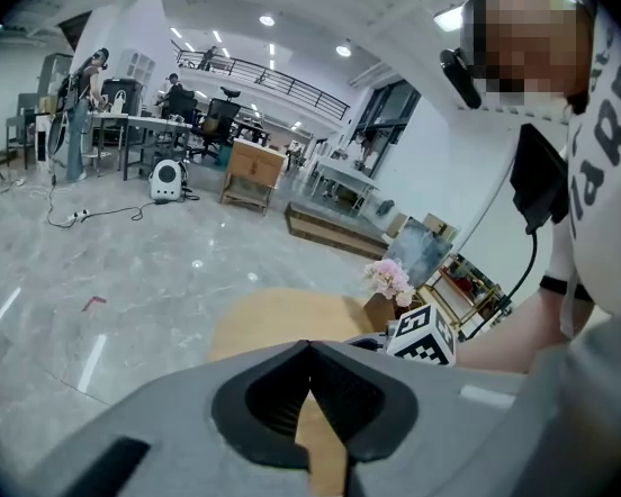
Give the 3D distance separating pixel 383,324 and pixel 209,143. 3132 millimeters
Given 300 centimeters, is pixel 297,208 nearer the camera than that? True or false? True
